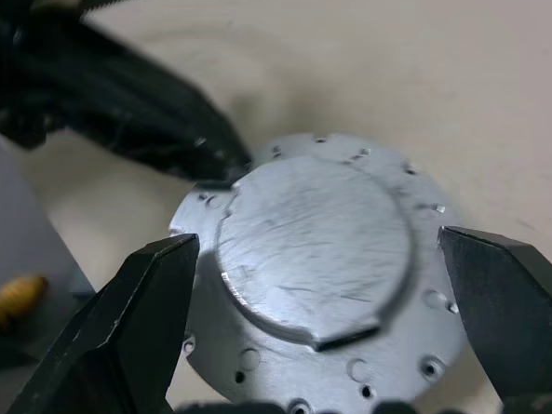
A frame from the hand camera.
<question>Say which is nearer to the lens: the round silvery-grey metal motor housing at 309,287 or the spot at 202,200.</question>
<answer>the round silvery-grey metal motor housing at 309,287</answer>
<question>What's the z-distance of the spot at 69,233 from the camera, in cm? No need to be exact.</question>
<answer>16 cm</answer>
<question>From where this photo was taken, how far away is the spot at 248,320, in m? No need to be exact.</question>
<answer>0.09 m</answer>
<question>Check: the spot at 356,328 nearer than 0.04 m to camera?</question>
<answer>no</answer>
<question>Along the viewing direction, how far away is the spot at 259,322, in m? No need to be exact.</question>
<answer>0.09 m</answer>
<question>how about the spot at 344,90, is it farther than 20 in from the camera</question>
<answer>no</answer>
